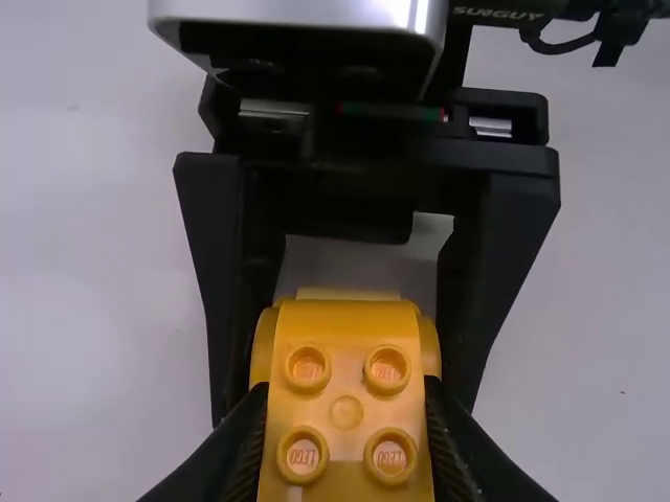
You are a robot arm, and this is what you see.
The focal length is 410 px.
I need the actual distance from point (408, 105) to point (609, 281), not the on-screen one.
About 12.7 centimeters, straight-line.

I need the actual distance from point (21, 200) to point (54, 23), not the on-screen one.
About 15.9 centimeters, straight-line.

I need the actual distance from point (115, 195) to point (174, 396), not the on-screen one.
About 10.1 centimeters, straight-line.

